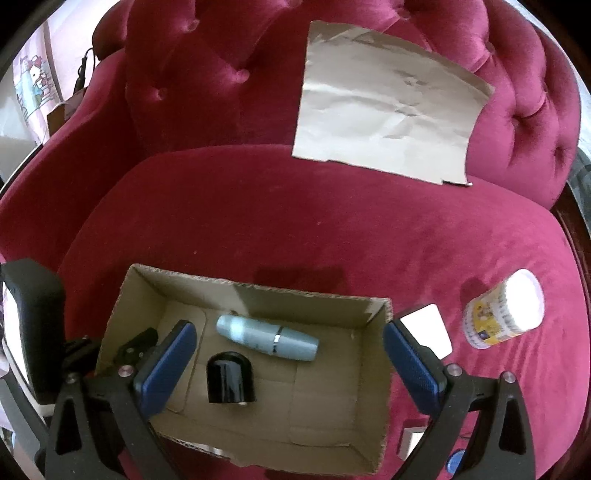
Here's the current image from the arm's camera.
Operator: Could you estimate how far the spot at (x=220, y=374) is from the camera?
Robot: 5.6 in.
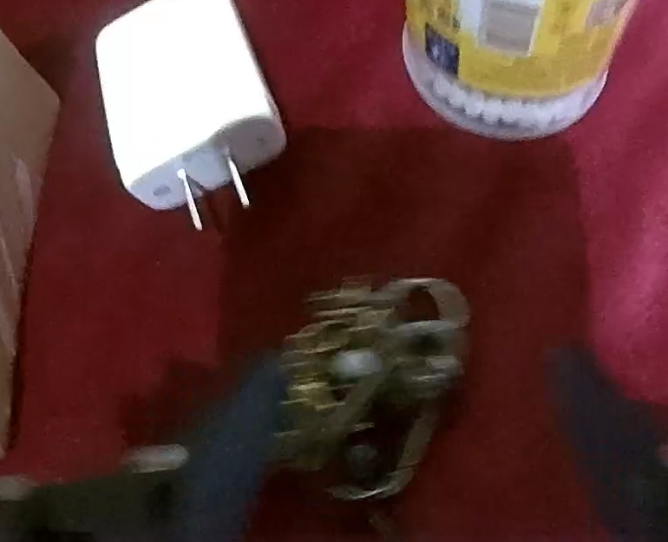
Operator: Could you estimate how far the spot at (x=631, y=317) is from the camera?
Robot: 4.5 in.
